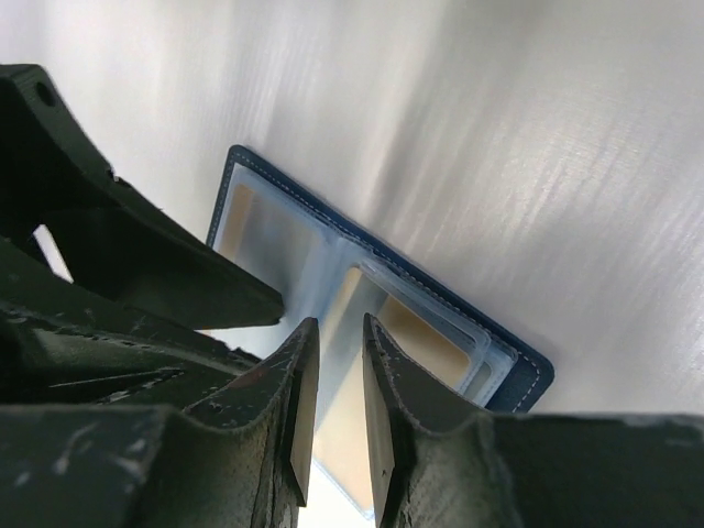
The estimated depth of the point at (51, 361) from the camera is 5 inches.
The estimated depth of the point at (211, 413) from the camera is 3 inches.
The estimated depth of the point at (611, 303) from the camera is 5 inches.
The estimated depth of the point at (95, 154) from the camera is 6 inches.
